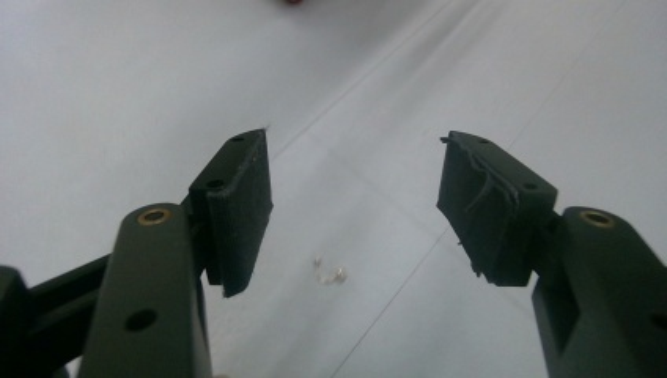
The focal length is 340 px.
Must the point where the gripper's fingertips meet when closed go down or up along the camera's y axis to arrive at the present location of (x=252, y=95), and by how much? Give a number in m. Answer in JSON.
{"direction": "up", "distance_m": 0.050}

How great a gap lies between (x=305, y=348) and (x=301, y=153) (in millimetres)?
97

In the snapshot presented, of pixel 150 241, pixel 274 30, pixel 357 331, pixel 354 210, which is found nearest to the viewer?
pixel 150 241

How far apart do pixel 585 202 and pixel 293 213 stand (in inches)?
6.20

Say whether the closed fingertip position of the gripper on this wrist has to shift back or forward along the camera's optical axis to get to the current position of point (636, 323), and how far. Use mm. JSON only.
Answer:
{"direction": "back", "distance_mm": 56}

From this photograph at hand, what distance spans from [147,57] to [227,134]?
3.02 inches

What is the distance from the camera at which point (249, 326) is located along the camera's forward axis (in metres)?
0.150

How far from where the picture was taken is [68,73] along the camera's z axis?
0.199m

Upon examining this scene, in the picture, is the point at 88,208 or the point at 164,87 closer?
the point at 88,208

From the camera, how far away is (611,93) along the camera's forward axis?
8.40 inches

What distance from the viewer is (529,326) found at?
0.513 ft

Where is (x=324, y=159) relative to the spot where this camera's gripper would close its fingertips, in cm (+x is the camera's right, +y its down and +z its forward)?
(-0.9, -1.1, 7.8)

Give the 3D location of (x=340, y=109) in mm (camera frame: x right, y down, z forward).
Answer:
(4, -46, 199)

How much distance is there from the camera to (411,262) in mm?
166

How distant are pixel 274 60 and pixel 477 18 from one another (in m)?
0.142

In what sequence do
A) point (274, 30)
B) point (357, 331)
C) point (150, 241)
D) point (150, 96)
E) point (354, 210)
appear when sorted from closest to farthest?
point (150, 241)
point (357, 331)
point (354, 210)
point (150, 96)
point (274, 30)

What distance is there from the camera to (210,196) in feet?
0.248

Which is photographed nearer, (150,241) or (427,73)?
(150,241)

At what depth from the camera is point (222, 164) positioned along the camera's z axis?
88mm

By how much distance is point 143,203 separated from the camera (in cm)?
17.0

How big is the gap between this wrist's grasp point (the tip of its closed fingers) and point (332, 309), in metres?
0.076

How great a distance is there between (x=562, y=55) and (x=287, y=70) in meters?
0.181

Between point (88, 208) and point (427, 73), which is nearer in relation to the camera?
point (88, 208)

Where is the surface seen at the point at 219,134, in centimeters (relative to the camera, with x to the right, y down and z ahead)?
(-6.3, -3.0, 18.8)

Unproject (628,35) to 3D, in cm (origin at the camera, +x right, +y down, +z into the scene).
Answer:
(20.4, -10.6, 23.4)

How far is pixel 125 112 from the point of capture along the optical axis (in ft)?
0.625

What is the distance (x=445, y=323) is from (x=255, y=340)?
85 mm
